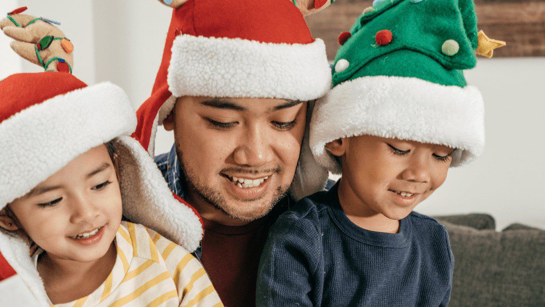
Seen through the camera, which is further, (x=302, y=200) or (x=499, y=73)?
(x=499, y=73)

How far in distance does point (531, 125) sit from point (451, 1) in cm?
73

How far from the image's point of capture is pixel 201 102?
72 centimetres

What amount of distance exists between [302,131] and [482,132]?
215 mm

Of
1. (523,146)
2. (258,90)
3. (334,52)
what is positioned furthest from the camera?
(334,52)

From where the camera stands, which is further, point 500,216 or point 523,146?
point 500,216

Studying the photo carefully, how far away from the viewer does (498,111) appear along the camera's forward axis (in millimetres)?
1391

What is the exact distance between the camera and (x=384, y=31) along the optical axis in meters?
0.72

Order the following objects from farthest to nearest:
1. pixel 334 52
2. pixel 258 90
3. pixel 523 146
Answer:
pixel 334 52
pixel 523 146
pixel 258 90

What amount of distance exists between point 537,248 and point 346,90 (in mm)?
1018

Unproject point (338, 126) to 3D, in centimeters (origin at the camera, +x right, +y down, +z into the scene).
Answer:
(8, -3, 72)

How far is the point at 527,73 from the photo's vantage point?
1.40m

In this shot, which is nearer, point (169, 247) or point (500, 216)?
point (169, 247)

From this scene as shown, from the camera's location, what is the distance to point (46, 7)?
963 millimetres

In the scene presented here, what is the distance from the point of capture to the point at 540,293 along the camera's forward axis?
1.48 m

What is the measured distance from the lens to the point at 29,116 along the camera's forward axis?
62cm

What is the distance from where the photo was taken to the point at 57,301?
0.70 meters

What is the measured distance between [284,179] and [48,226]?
274mm

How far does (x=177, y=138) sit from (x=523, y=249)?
3.57ft

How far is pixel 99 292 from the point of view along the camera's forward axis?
71 centimetres

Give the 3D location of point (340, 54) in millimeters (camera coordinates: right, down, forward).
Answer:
(86, -124, 784)

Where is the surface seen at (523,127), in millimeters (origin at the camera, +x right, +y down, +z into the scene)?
(540, -55, 1325)

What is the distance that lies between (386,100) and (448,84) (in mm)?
79
